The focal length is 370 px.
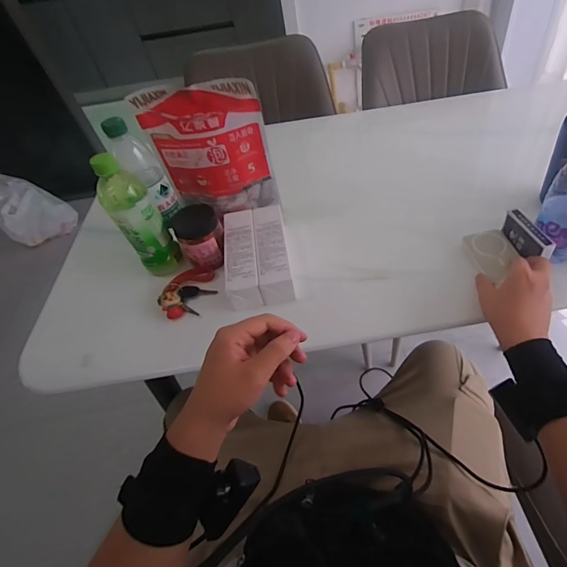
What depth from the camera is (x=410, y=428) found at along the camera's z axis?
57.1 centimetres

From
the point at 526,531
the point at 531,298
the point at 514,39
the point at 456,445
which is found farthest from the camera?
the point at 514,39

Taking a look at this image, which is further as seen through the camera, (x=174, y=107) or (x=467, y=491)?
(x=174, y=107)

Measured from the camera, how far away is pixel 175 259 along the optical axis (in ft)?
2.177

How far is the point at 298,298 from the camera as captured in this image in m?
0.582

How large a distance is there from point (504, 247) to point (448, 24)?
751mm

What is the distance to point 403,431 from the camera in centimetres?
57.2

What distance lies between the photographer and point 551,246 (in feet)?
1.613

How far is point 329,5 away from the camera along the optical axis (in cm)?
163.8

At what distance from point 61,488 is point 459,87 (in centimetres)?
227.2

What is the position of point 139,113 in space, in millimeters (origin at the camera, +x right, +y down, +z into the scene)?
(-208, -252, 564)

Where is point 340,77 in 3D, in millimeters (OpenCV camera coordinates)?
(295, -1053, 1812)

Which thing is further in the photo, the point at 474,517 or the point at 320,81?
the point at 320,81

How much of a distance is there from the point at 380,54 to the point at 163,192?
710 millimetres

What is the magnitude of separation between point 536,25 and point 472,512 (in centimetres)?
210.8

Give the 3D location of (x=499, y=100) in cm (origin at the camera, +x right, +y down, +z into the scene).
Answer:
(115.7, -98.5, 180.5)

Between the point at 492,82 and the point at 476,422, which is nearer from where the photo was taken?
the point at 476,422

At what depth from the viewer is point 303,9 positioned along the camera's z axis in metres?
1.637

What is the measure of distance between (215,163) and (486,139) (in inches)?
75.43

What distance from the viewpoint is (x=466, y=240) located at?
1.913 ft

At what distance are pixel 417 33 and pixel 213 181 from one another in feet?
2.486

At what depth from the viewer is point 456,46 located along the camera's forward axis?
0.948 metres

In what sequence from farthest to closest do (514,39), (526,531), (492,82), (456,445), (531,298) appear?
(514,39)
(492,82)
(526,531)
(456,445)
(531,298)
